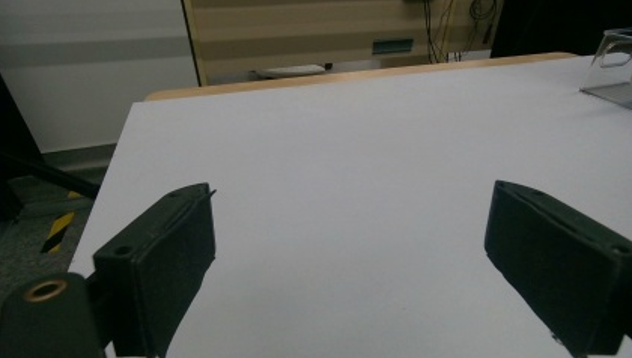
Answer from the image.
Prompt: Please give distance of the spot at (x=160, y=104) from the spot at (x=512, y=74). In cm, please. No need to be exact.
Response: 49 centimetres

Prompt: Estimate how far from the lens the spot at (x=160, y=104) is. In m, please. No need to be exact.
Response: 0.39 metres

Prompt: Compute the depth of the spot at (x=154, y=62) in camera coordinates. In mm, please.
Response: 1285 millimetres

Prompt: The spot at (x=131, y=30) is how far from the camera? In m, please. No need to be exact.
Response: 1.20 metres

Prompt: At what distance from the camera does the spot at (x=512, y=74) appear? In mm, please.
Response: 484 millimetres

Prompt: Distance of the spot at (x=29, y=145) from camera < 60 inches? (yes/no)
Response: yes

